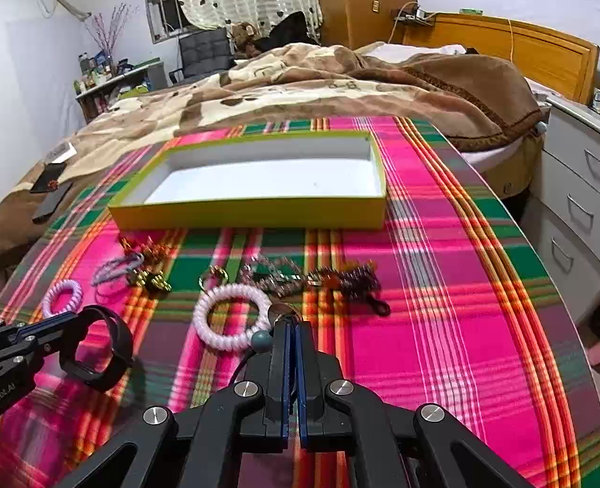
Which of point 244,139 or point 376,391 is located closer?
point 376,391

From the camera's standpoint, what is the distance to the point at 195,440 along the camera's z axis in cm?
5.3

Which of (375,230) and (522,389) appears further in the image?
(375,230)

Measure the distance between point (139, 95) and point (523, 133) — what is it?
188.5 centimetres

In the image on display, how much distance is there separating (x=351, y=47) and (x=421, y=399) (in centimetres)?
214.4

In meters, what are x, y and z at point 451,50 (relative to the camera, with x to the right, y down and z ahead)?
(0.812, -1.036, 1.139)

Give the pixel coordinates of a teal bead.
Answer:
(261, 339)

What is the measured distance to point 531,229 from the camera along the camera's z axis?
70.7 cm

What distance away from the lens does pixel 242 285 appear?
201mm

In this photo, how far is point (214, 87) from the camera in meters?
1.14

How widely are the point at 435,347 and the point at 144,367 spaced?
0.19m

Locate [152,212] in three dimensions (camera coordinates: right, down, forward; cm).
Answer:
(-14.5, -3.2, 26.0)

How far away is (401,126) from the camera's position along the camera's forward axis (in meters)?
0.43

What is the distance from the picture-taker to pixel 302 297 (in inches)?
7.77

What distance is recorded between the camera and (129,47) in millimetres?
1900

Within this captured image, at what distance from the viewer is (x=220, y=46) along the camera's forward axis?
2.04 metres

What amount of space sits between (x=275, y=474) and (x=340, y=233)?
0.19 metres

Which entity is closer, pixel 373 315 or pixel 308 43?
pixel 373 315
